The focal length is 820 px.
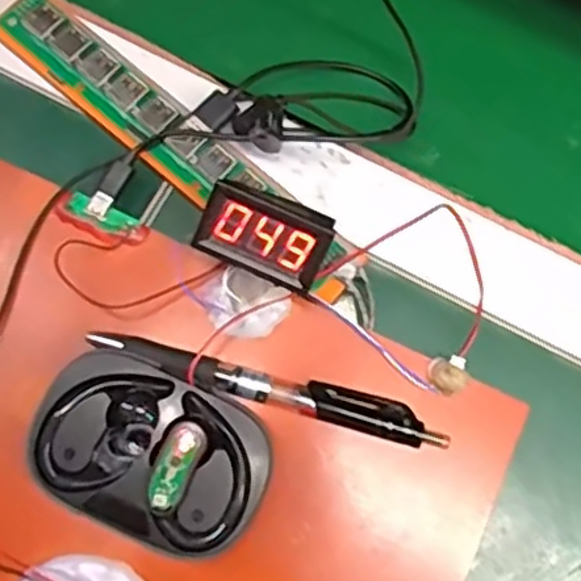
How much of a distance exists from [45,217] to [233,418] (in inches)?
4.69

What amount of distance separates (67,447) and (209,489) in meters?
0.05

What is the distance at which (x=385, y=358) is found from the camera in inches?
13.19

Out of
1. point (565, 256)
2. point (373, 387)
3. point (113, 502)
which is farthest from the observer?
point (565, 256)

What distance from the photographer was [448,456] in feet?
1.09

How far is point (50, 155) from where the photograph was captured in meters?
0.40

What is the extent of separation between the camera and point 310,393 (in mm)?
334

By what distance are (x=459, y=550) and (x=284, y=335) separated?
0.358ft

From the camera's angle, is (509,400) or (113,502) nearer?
(113,502)

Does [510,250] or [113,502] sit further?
[510,250]

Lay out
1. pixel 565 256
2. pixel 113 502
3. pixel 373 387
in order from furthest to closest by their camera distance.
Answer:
pixel 565 256, pixel 373 387, pixel 113 502

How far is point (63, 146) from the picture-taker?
403 mm

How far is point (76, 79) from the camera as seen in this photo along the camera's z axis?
0.36 meters

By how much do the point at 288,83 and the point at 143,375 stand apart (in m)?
0.14

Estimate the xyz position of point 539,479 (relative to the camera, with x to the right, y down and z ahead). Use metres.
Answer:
(0.106, 0.079, 0.349)

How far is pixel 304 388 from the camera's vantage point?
33.4cm

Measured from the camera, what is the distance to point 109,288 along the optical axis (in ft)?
1.11

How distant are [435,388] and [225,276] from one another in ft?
0.32

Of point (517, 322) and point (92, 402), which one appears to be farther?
point (517, 322)

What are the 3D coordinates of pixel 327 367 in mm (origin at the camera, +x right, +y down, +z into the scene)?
(16, 31, 337)

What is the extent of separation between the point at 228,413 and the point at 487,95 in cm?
18.7

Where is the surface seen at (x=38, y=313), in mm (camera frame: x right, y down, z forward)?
(-103, 9, 344)

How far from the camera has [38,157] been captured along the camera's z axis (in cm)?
40.2
